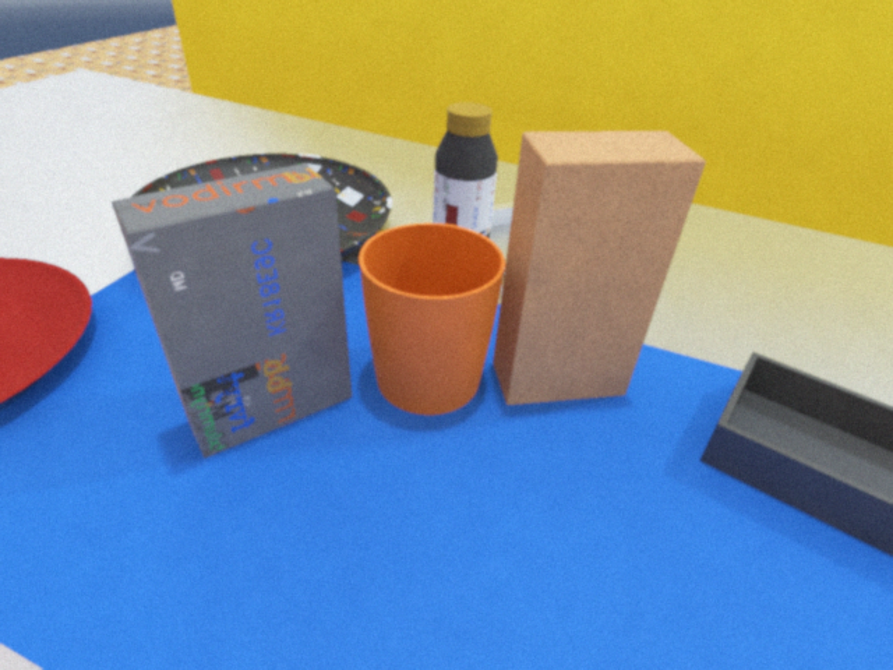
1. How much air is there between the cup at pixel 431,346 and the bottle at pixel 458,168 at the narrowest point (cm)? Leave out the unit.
10
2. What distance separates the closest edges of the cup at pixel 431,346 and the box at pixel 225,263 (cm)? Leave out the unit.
1
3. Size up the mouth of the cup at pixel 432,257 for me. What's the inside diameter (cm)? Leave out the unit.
7
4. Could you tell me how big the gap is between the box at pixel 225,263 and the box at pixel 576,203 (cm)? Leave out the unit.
8
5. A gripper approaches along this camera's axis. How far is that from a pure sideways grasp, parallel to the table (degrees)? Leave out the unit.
39
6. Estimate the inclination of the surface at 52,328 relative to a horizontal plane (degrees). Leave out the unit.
18
